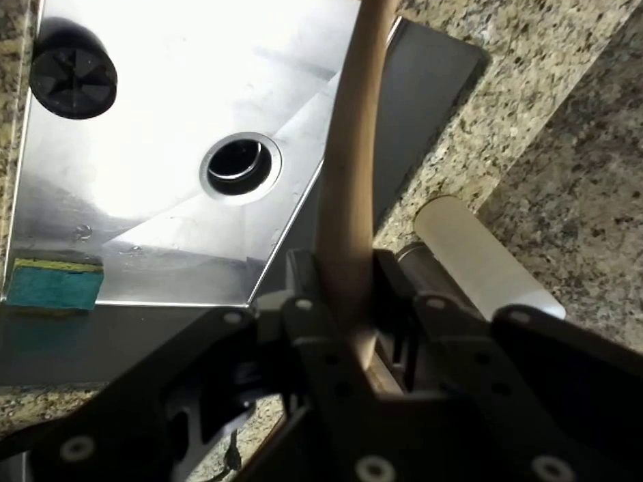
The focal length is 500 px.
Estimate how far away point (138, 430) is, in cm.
8.6
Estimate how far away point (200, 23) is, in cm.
52.3
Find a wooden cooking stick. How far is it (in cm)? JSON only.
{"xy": [349, 175], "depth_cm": 16.8}
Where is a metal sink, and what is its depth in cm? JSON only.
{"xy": [135, 147], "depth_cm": 60.0}
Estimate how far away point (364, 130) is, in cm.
17.6
